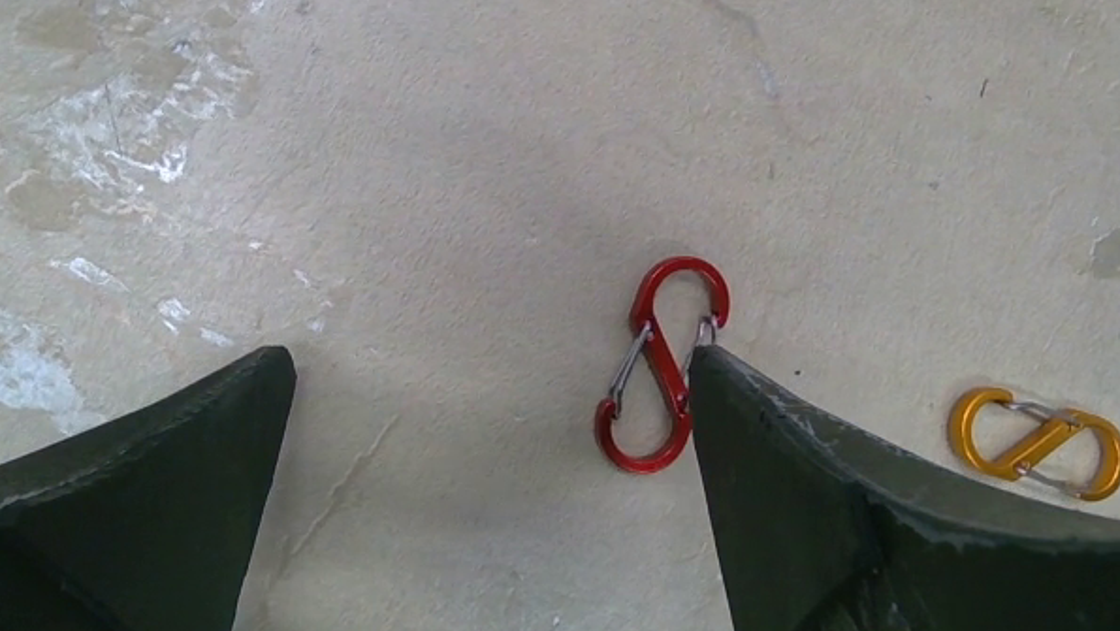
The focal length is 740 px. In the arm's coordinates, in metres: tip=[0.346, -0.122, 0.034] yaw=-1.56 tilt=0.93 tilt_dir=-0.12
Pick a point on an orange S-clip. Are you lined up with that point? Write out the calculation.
Orange S-clip: pixel (1060, 426)
Spot straight below the gripper: (477, 356)
Error right in the image ≈ 0.152 m
Error up in the image ≈ -0.019 m
Image right, in the arm's axes = (cos(yaw), sin(yaw)) = (cos(-1.56), sin(-1.56)) = (0.011, -1.000)
Image up, in the arm's axes = (-sin(yaw), cos(yaw)) = (1.000, 0.011)
Move = error right · image right + error up · image up = 0.152 · (0.011, -1.000) + (-0.019) · (1.000, 0.011) = (-0.017, -0.152) m
New position = tip + move = (0.346, -0.122) + (-0.017, -0.152) = (0.329, -0.274) m
Distance to move = √((-0.017)² + (-0.152)²) = 0.153 m
Lined up (within 0.02 m)? 0.153 ≥ 0.02, so no
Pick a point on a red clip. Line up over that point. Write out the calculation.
Red clip: pixel (652, 341)
Spot straight below the gripper: (477, 356)
Error right in the image ≈ 0.041 m
Error up in the image ≈ 0.004 m
Image right, in the arm's axes = (cos(yaw), sin(yaw)) = (cos(-1.56), sin(-1.56)) = (0.011, -1.000)
Image up, in the arm's axes = (-sin(yaw), cos(yaw)) = (1.000, 0.011)
Move = error right · image right + error up · image up = 0.041 · (0.011, -1.000) + 0.004 · (1.000, 0.011) = (0.004, -0.041) m
New position = tip + move = (0.346, -0.122) + (0.004, -0.041) = (0.350, -0.163) m
Distance to move = √(0.004² + (-0.041)²) = 0.041 m
Lined up before the move (within 0.02 m)? 0.041 ≥ 0.02, so no
